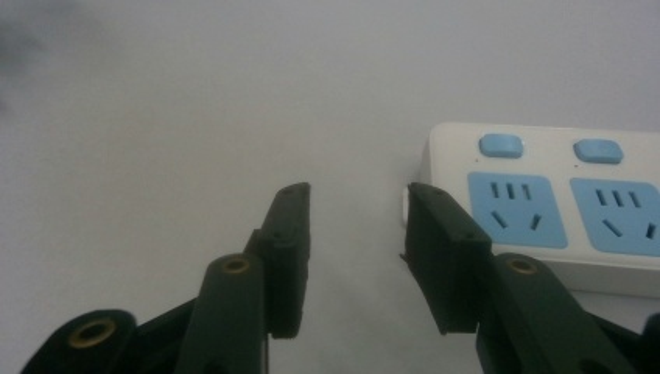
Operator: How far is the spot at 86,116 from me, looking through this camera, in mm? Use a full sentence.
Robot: The spot at 86,116 is at a depth of 220 millimetres.
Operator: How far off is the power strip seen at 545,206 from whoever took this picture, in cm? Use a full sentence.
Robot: Seen from the camera, the power strip seen at 545,206 lies at a depth of 13.6 centimetres.
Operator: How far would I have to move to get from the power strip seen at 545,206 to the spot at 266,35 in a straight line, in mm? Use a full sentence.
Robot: As the crow flies, the power strip seen at 545,206 to the spot at 266,35 is 226 millimetres.
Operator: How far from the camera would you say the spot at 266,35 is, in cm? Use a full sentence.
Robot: The camera is separated from the spot at 266,35 by 26.4 centimetres.
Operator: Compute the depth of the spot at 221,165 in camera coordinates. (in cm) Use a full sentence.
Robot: From the viewpoint of this photo, the spot at 221,165 is 19.2 centimetres away.
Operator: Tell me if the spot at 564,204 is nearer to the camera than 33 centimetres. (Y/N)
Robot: Y.
